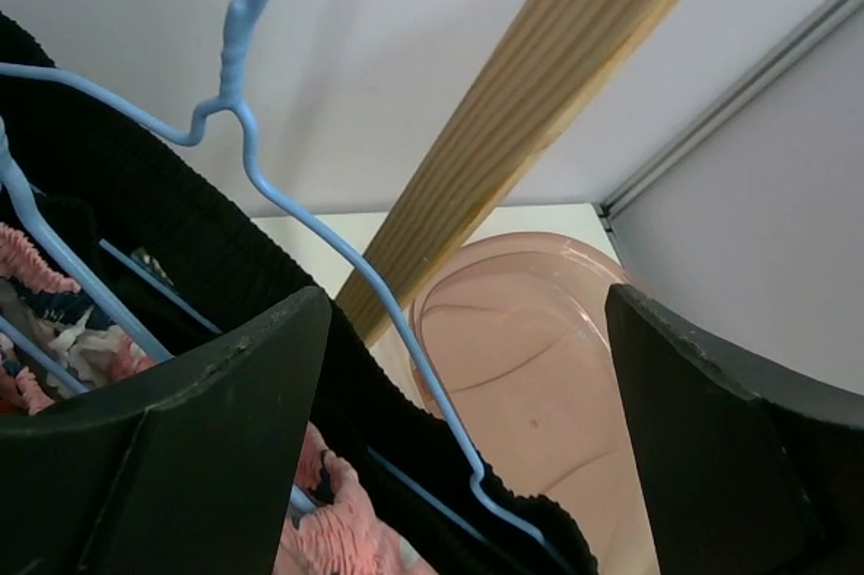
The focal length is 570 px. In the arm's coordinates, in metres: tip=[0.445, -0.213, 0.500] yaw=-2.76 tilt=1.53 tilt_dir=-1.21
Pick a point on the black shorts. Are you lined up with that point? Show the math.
Black shorts: at (148, 225)
Going straight down, the gripper lands at: (348, 421)
Offset right in the picture ≈ -0.094 m
Offset up in the picture ≈ 0.067 m
Picture right, in the arm's axes = (cos(yaw), sin(yaw)) = (cos(-2.76), sin(-2.76)) = (-0.928, -0.372)
Picture up, in the arm's axes = (-sin(yaw), cos(yaw)) = (0.372, -0.928)
Move = offset right × picture right + offset up × picture up = -0.094 × (-0.928, -0.372) + 0.067 × (0.372, -0.928) = (0.112, -0.027) m
Goal = tip + move = (0.445, -0.213) + (0.112, -0.027) = (0.557, -0.240) m
Length of the move = √(0.112² + (-0.027)²) = 0.115 m
Lined up (within 0.02 m)? 0.115 ≥ 0.02, so no
